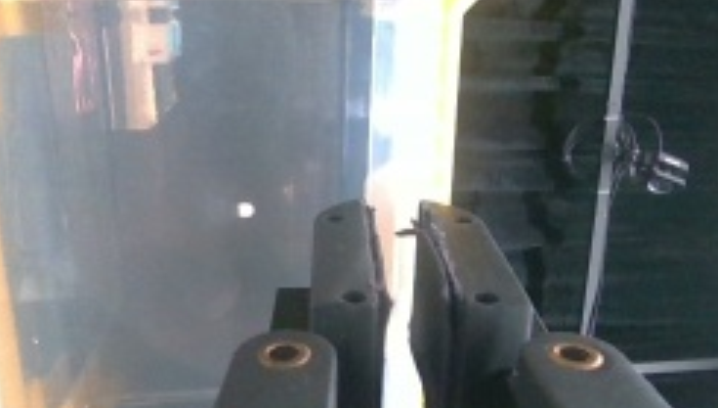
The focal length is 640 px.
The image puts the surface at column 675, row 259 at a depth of 2.24 m.
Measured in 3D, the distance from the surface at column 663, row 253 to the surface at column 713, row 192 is 0.26 m.
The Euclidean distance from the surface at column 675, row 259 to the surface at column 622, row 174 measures 0.43 m.
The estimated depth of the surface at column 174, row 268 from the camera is 0.13 m.
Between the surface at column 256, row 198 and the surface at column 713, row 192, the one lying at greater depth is the surface at column 713, row 192.
